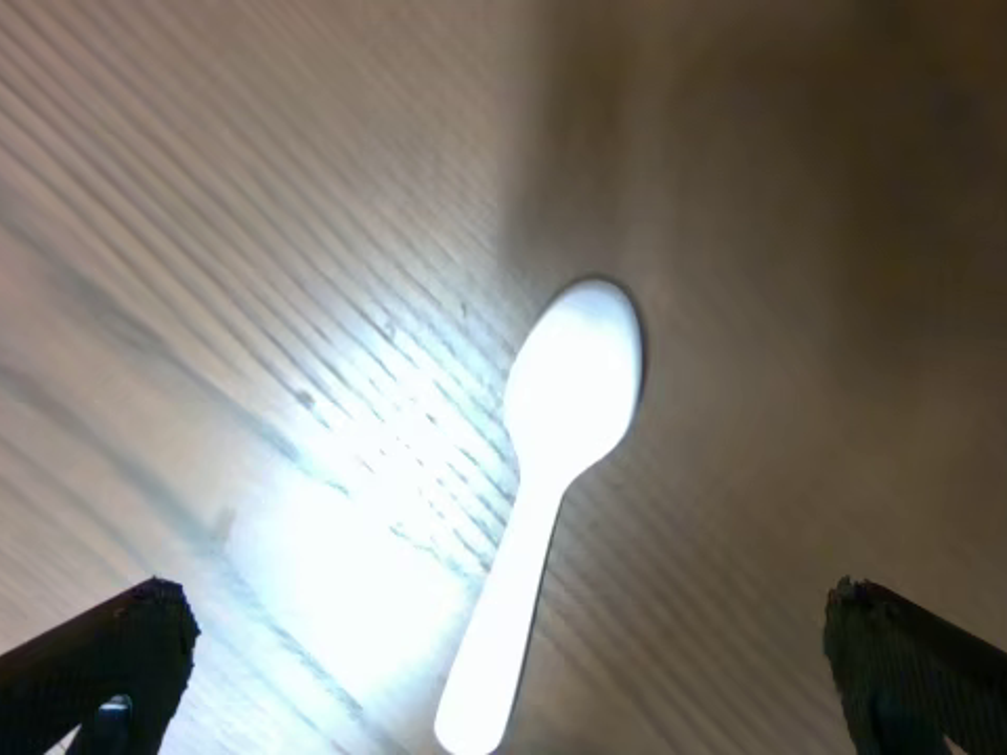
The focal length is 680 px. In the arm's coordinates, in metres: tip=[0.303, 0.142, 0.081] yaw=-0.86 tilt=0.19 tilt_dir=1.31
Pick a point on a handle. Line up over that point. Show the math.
Handle: at (489, 659)
Where the gripper would land: (536, 401)
Error right in the image ≈ -0.013 m
Error up in the image ≈ -0.088 m
Image right, in the arm's axes = (cos(yaw), sin(yaw)) = (cos(-0.86), sin(-0.86)) = (0.652, -0.758)
Image up, in the arm's axes = (-sin(yaw), cos(yaw)) = (0.758, 0.652)
Move = error right * image right + error up * image up = -0.013 * (0.652, -0.758) + (-0.088) * (0.758, 0.652) = (-0.075, -0.048) m
New position = tip + move = (0.303, 0.142) + (-0.075, -0.048) = (0.228, 0.094) m
Length of the move = sqrt((-0.075)^2 + (-0.048)^2) = 0.089 m
Lined up before moving (within 0.02 m)? 0.089 >= 0.02, so no
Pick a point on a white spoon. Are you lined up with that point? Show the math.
White spoon: at (573, 384)
Where the gripper would land: (536, 401)
Error right in the image ≈ 0.009 m
Error up in the image ≈ 0.006 m
Image right, in the arm's axes = (cos(yaw), sin(yaw)) = (cos(-0.86), sin(-0.86)) = (0.652, -0.758)
Image up, in the arm's axes = (-sin(yaw), cos(yaw)) = (0.758, 0.652)
Move = error right * image right + error up * image up = 0.009 * (0.652, -0.758) + 0.006 * (0.758, 0.652) = (0.010, -0.003) m
New position = tip + move = (0.303, 0.142) + (0.010, -0.003) = (0.313, 0.139) m
Length of the move = sqrt(0.010^2 + (-0.003)^2) = 0.010 m
Lined up (within 0.02 m)? 0.010 < 0.02, so yes
